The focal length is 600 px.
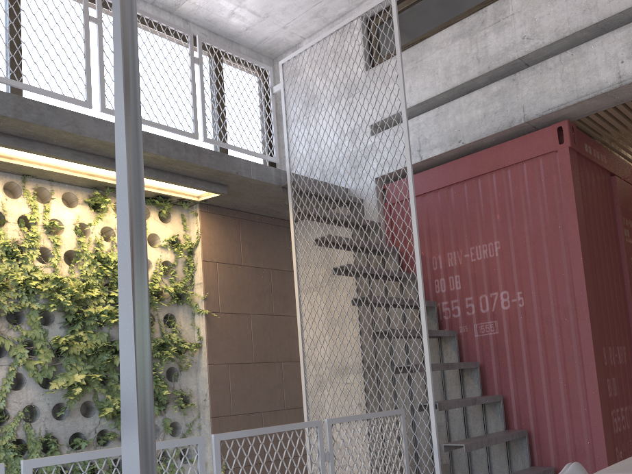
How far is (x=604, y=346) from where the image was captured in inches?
188

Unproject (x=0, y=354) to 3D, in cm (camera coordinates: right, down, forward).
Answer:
(-248, 92, 468)

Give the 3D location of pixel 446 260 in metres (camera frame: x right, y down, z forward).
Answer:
(1.22, 0.22, 5.58)

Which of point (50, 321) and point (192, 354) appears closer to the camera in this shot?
point (50, 321)

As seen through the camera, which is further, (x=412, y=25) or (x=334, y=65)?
(x=334, y=65)

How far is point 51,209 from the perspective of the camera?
5.12 meters

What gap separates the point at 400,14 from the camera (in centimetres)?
636

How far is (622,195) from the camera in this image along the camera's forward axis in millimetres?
5683

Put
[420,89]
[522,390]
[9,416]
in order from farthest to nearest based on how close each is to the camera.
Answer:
1. [420,89]
2. [522,390]
3. [9,416]

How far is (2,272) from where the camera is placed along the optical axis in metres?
4.61

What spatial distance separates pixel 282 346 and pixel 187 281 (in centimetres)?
126

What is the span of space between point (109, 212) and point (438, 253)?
3.02 meters

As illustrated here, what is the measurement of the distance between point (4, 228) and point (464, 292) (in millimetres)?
3872

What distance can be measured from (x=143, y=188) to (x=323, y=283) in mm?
4734

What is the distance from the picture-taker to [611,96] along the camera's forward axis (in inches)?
187

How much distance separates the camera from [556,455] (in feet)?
15.1

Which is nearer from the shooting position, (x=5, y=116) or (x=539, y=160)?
(x=5, y=116)

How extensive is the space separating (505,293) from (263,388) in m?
2.58

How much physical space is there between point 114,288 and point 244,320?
1336mm

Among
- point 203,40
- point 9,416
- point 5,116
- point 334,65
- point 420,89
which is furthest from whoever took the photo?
point 334,65

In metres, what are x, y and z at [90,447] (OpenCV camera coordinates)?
(-1.87, 1.73, 4.82)

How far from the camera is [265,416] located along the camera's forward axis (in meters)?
5.95

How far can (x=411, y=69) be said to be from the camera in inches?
237
